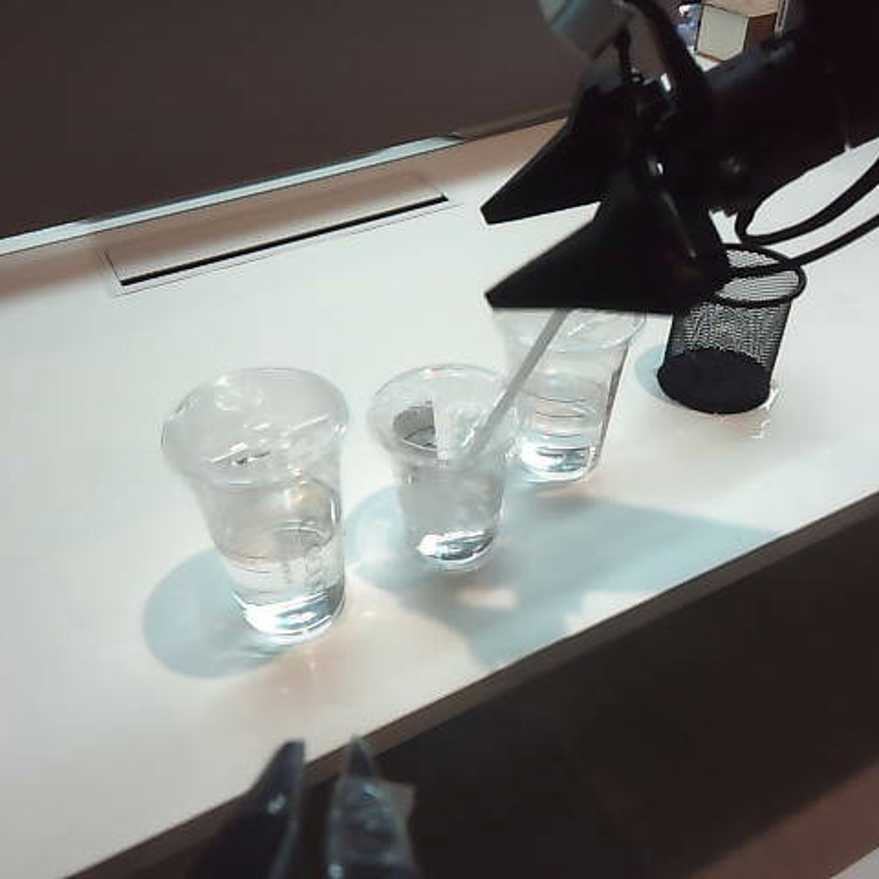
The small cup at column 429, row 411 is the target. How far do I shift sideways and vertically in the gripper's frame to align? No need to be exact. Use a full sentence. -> The in-plane displacement from the gripper axis to the small cup at column 429, row 411 amounts to 0.02 meters right and 0.14 meters down.
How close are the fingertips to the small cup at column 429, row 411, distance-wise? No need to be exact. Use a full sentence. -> Right now, the small cup at column 429, row 411 is 0.40 meters from the gripper tips.
